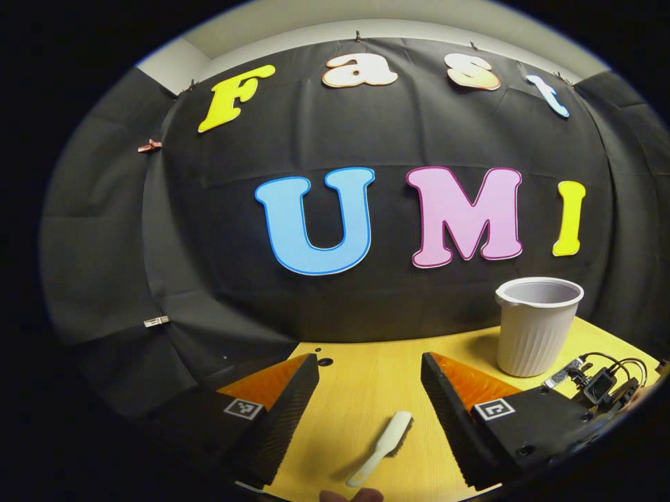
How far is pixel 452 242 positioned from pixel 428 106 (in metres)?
0.445

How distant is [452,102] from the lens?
17.04 inches

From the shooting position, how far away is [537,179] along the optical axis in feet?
1.370

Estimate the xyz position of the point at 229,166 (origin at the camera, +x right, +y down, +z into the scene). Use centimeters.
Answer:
(-33.8, -29.7, 59.7)

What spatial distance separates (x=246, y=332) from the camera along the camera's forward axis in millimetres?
678

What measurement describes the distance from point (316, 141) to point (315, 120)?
0.080 meters

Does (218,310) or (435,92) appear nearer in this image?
(435,92)

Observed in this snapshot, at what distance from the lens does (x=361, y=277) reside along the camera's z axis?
1.944 feet

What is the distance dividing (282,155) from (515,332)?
766 millimetres

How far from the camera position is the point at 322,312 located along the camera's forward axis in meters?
0.640

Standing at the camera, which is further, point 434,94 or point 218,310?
point 218,310

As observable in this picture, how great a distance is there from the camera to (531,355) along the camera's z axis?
289 mm

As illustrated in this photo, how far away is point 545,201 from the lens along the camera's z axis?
422 mm

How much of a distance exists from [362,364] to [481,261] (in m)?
0.464

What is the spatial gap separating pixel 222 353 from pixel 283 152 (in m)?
0.745

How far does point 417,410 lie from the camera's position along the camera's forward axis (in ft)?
1.070

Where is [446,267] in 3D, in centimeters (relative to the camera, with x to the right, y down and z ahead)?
(29.4, 4.9, 53.8)

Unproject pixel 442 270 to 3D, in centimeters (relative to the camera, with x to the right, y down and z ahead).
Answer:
(28.6, 6.0, 54.2)

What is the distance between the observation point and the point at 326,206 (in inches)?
22.17

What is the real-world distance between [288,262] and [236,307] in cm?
28.5
